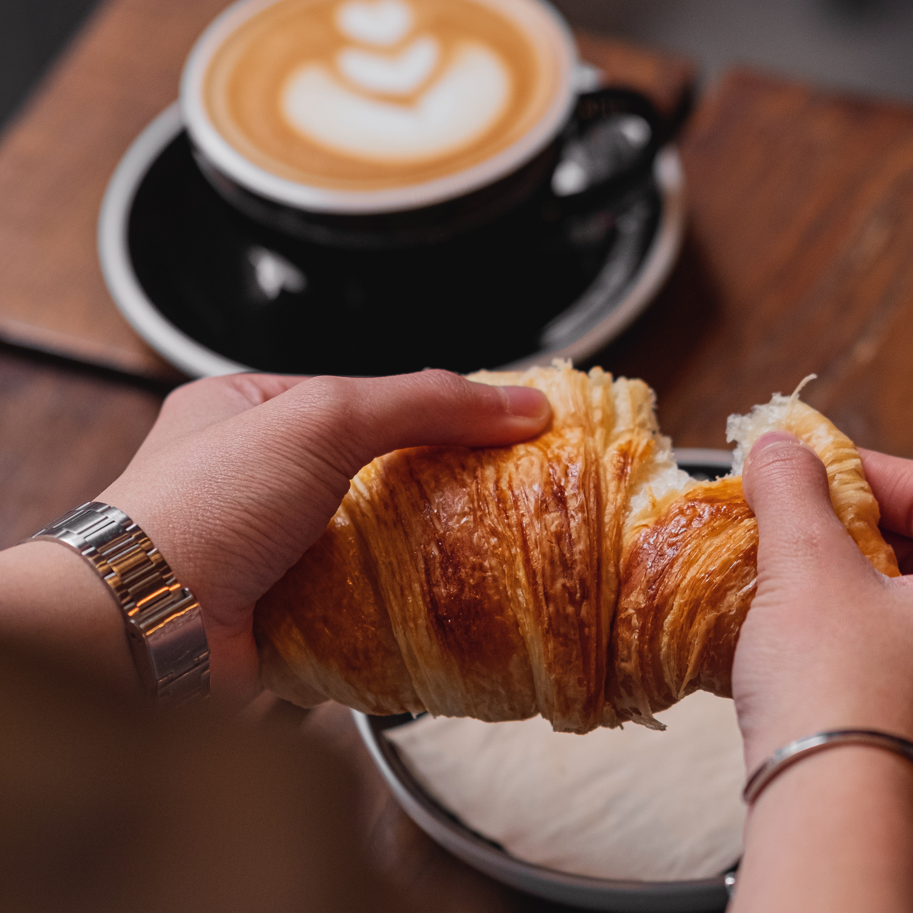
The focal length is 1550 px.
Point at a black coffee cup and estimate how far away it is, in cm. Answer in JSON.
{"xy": [463, 200], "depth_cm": 44.5}
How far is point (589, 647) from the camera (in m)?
0.331
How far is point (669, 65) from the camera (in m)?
0.580
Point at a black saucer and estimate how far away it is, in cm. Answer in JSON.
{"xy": [369, 295], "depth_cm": 47.4}
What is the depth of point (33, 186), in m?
0.543
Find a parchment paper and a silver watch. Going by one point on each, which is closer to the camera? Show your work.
Parchment paper: at (594, 789), depth: about 38.1 cm
Silver watch: at (143, 599), depth: about 32.0 cm
Comparison: 32.0 < 38.1
Closer: silver watch
